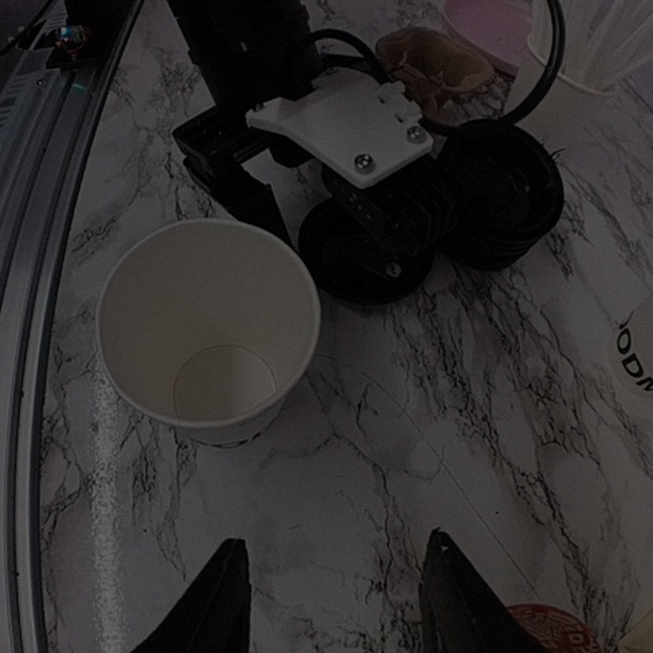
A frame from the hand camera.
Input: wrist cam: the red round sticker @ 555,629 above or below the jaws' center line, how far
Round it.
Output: down 12 centimeters
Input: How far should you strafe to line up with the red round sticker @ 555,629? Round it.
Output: right 11 centimeters
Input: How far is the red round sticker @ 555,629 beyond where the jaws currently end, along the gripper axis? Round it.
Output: about 3 centimeters
